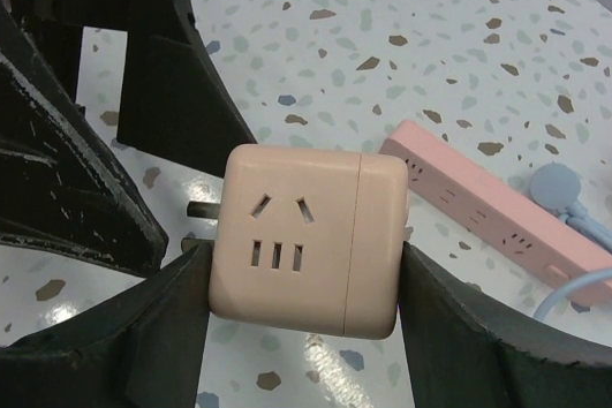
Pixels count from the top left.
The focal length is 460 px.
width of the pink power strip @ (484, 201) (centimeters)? Edge to edge, the pink power strip @ (484, 201) spans 4.7 cm.
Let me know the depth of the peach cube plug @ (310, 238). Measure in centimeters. Looking through the camera, the peach cube plug @ (310, 238) is about 13.3 cm away.
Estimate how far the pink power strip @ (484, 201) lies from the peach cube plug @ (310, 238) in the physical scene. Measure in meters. Between the peach cube plug @ (310, 238) and the pink power strip @ (484, 201), the distance is 0.239 m.
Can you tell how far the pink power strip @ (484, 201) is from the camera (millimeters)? The pink power strip @ (484, 201) is at a depth of 334 mm.
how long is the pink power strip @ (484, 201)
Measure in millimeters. Lengthwise, the pink power strip @ (484, 201) comes in at around 172 mm.
